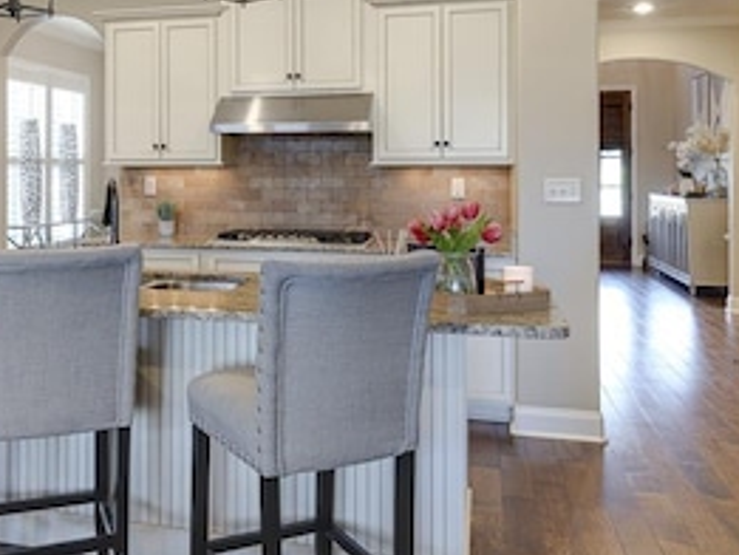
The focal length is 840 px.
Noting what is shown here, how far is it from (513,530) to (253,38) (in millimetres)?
3044

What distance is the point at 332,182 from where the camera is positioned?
17.4 feet

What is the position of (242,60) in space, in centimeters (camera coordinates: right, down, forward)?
(-77, -130, 490)

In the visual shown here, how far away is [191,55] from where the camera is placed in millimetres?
4952

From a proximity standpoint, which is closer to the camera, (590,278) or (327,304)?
(327,304)

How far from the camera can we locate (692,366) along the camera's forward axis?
6.13 metres

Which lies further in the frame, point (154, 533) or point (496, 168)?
point (496, 168)

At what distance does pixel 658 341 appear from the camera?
23.0 feet

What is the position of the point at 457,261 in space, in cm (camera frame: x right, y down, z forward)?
(25, -6, 265)

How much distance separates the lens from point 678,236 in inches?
399

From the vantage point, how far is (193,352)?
2.74 metres

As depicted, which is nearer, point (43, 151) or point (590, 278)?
point (590, 278)

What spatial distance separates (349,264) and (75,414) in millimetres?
900

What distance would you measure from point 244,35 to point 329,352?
3300mm

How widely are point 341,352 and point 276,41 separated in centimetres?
323

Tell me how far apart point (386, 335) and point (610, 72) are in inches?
453

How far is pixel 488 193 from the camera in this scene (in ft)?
16.8

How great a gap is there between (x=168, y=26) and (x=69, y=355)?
3265mm

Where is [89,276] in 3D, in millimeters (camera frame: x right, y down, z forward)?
(-755, -3, 2188)

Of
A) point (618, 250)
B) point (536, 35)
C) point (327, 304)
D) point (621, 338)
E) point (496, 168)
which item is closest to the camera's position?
point (327, 304)

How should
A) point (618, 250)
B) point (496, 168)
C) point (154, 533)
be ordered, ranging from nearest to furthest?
1. point (154, 533)
2. point (496, 168)
3. point (618, 250)

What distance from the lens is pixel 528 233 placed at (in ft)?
14.0

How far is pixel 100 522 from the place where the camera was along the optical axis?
8.22 feet
